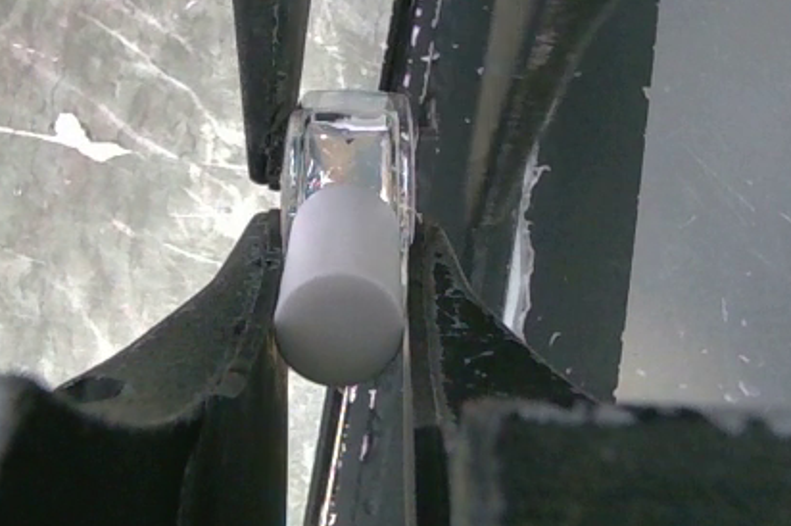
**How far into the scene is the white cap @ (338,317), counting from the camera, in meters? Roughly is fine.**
0.10

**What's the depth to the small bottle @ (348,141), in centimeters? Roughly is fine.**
13

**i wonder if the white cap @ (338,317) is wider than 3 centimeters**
No

